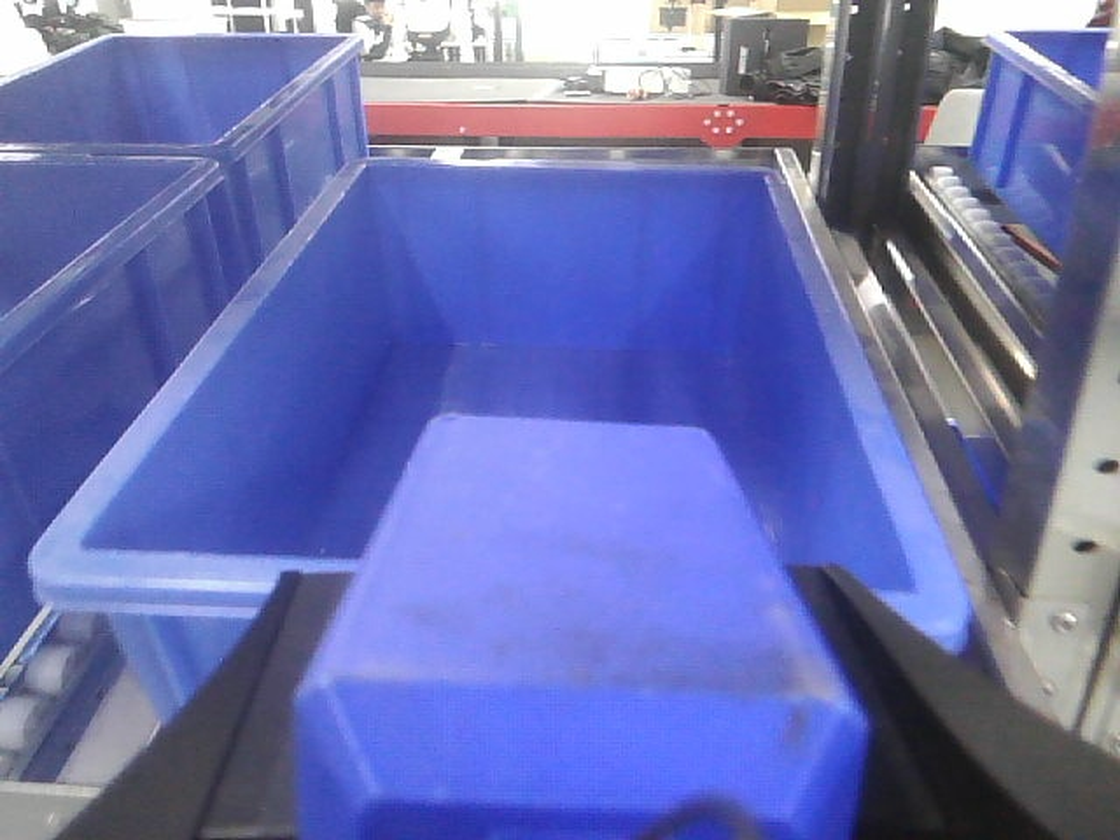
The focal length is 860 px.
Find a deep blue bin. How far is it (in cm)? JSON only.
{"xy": [569, 648], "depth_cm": 7.1}
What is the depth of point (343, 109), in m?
1.07
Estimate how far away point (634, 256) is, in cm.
74.2
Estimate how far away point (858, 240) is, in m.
1.07
